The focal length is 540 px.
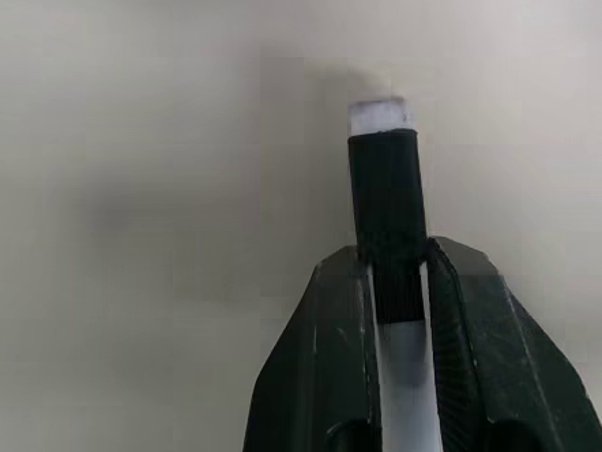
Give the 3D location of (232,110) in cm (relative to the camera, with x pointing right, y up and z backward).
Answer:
(-1.3, 2.2, -10.2)

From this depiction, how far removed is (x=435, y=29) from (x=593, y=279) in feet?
0.195

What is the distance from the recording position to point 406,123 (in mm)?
92

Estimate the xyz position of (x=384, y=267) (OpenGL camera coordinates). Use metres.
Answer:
(0.014, -0.007, -0.091)

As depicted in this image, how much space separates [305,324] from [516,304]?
0.029 metres

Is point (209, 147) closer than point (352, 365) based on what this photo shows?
No

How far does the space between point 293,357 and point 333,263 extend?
1.9cm

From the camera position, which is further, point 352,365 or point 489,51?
point 489,51

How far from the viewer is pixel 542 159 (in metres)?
0.104

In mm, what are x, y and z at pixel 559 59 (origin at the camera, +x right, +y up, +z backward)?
(53, 34, -105)

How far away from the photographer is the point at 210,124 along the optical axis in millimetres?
101

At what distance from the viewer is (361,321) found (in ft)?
0.227

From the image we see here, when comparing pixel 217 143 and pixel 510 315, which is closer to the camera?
pixel 510 315

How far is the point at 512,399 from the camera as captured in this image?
2.36 inches

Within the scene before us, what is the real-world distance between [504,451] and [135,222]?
0.069 meters

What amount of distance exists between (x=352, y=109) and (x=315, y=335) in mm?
43

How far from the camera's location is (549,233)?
10.4 cm

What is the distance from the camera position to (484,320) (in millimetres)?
69

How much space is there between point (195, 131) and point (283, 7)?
0.029 meters

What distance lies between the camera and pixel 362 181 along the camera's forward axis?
91mm

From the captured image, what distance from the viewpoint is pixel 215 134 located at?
10.1 centimetres
